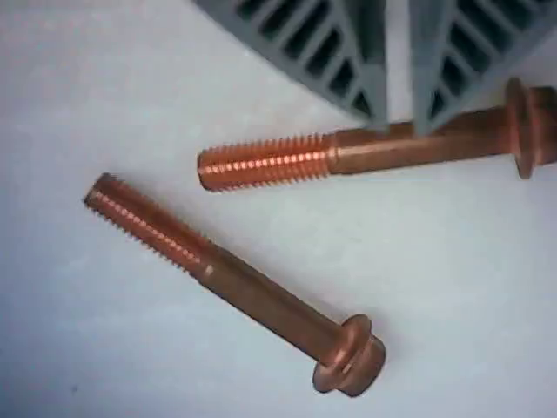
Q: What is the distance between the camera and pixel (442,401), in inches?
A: Depth: 5.7 in.
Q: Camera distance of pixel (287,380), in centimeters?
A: Around 15.8 cm.
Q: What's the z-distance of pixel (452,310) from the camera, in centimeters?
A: 15.7 cm, roughly.
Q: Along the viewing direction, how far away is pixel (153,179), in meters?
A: Roughly 0.169 m from the viewpoint.
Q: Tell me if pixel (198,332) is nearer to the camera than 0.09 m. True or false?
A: False
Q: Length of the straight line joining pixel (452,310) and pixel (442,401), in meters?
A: Around 0.034 m, point to point.
